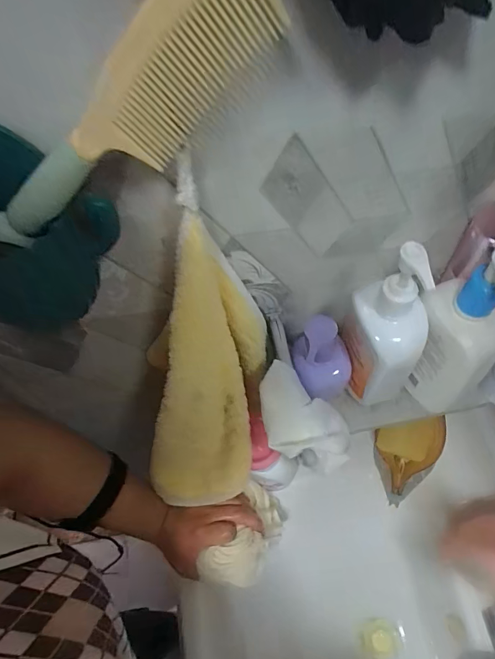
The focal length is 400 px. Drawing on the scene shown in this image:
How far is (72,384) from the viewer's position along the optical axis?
0.457 meters

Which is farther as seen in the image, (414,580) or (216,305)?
(414,580)

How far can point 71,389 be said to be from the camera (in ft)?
1.518

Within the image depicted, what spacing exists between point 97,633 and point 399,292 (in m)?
0.332

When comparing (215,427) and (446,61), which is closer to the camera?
(446,61)

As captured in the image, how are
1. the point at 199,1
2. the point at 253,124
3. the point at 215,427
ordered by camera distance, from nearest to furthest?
1. the point at 199,1
2. the point at 253,124
3. the point at 215,427

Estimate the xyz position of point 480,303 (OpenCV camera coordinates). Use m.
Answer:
(0.185, -0.019, 0.298)

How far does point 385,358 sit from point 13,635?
0.323 meters

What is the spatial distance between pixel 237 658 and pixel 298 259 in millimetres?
570

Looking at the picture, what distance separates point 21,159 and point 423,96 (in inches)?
9.24

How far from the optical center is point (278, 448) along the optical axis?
0.330m

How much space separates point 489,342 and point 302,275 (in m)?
0.174

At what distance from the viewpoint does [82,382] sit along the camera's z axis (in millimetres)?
457

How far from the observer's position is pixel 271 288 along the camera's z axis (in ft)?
1.253

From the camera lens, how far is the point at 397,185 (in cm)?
31.2

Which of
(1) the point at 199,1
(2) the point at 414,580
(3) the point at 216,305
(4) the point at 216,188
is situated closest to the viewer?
(1) the point at 199,1

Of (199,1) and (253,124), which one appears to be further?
(253,124)

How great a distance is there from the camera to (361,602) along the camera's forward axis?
1.738ft

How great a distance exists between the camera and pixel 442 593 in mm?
487

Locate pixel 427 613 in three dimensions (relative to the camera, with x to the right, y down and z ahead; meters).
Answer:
(0.261, 0.414, 0.485)

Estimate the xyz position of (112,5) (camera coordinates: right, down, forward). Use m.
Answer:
(-0.061, -0.149, 0.231)

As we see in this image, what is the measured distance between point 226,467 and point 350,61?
1.050 ft

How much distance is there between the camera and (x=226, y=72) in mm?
229
